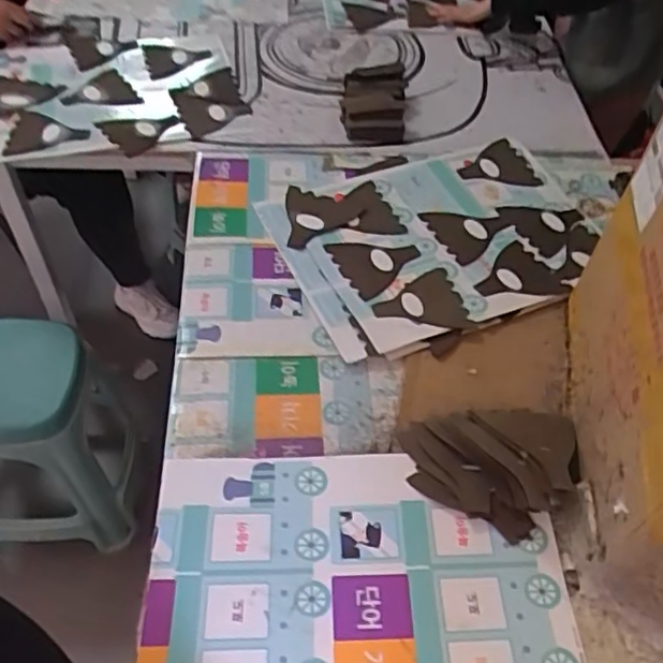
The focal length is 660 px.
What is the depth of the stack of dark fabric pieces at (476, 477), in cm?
79.3
